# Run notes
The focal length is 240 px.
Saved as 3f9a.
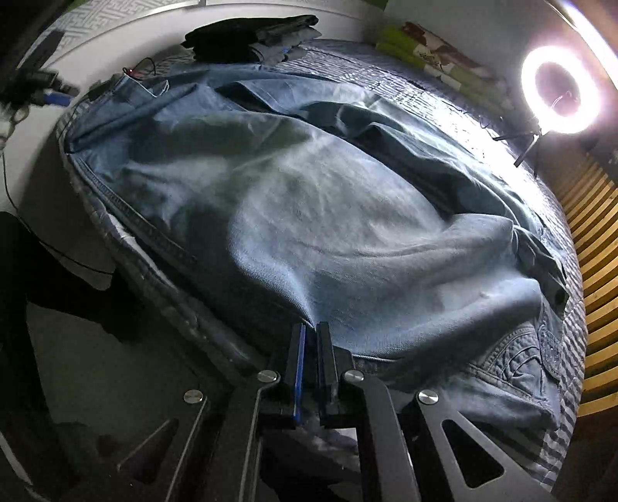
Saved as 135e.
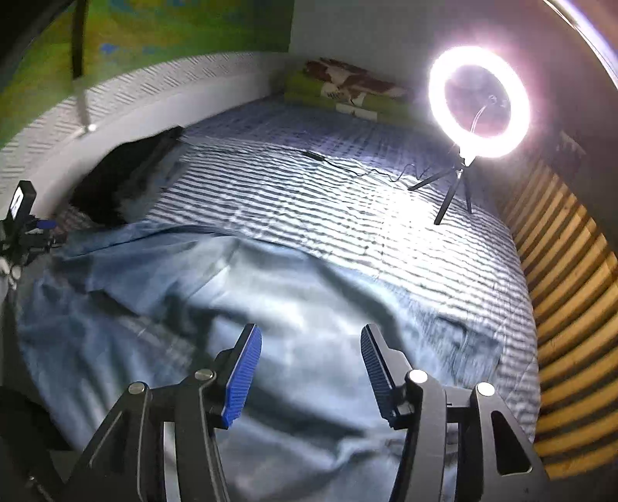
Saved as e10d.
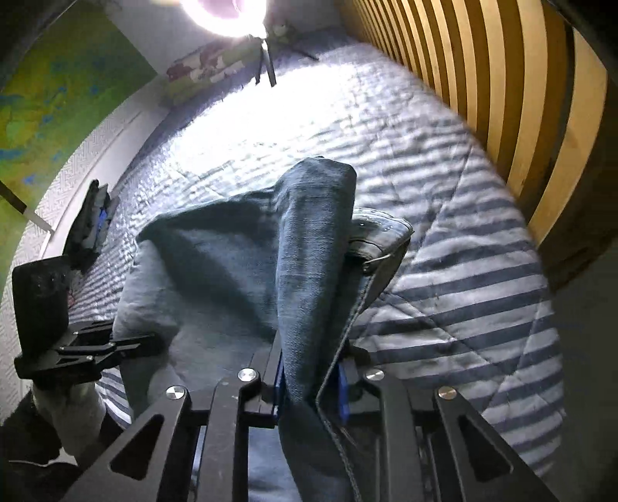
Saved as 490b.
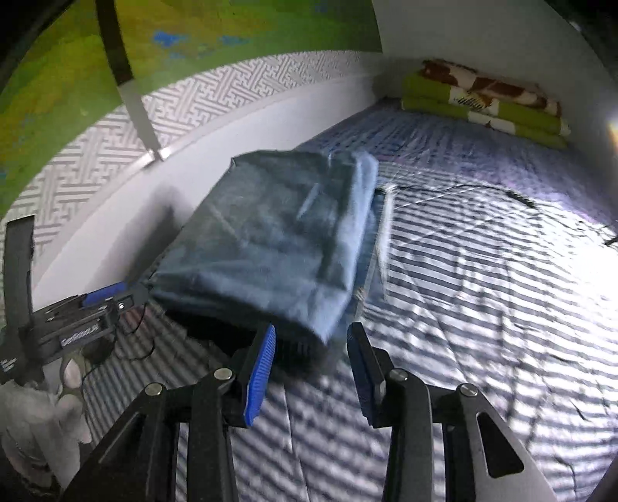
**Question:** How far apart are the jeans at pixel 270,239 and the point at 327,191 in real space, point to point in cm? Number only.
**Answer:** 9.5

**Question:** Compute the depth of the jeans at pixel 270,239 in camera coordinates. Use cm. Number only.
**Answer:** 25.0

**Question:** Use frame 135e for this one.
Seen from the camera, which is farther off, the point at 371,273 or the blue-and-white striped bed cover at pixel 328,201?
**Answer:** blue-and-white striped bed cover at pixel 328,201

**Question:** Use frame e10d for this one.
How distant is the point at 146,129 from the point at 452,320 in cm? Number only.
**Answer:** 180.0

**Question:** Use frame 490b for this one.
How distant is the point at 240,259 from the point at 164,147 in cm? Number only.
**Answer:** 39.4

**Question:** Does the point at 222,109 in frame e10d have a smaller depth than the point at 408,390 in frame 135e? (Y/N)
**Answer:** N.

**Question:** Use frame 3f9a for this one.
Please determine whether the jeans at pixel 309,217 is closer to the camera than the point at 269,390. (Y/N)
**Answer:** N.

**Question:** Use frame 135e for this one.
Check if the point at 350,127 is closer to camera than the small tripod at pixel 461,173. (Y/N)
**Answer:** N.

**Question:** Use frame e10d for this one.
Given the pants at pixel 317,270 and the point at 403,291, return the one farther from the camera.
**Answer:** point at 403,291

